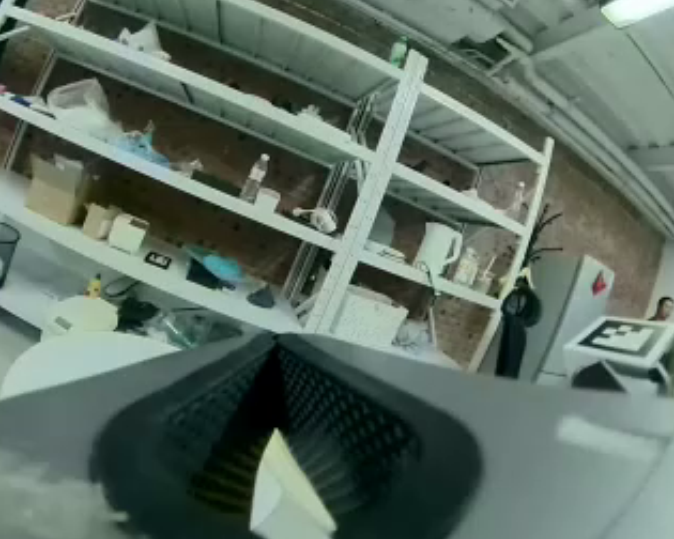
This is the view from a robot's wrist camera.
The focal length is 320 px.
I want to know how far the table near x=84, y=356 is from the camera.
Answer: 51.2 centimeters.
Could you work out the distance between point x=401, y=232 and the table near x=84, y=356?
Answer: 194.5 centimeters.
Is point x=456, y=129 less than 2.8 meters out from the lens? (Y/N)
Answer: Y.
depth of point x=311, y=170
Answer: 186.9 centimeters.
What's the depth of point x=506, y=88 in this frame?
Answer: 198.7 centimeters.
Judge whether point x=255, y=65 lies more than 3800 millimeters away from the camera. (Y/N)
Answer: N.
